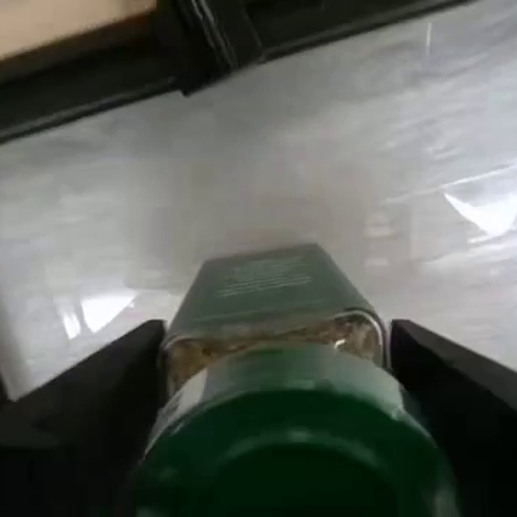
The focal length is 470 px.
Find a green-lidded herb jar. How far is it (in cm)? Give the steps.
Pixel: (289, 437)
Edge pixels: (154, 430), (425, 430)
Size in pixels = 425 - 154 = 271 px
Actual size ≈ 3.6 cm
Depth = focal length · actual size / size in pixels = 470 · 3.6 / 271 = 6.2 cm
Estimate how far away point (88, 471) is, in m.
0.064
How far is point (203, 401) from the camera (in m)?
0.062
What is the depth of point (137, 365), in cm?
8.3
